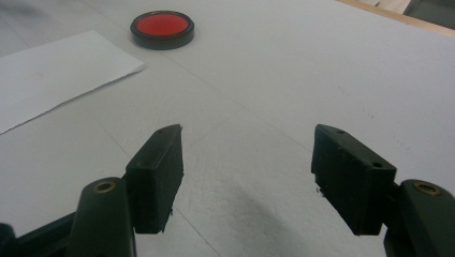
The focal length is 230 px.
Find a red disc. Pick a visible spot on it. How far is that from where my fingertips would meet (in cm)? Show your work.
Where the fingertips would meet: at (245, 141), depth ≈ 11.2 cm
Red disc: at (163, 24), depth ≈ 25.7 cm
Ahead = object depth - fingertip depth = 25.7 - 11.2 = 14.5 cm
Right of the fingertips ≈ -7.9 cm
Down from the fingertips ≈ -12.2 cm
Total distance = √(ahead² + right² + down²) = √(14.5² + (-7.9)² + (-12.2)²) = 20.5 cm
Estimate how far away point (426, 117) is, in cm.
19.5
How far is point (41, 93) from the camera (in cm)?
18.9
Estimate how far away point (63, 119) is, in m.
0.172
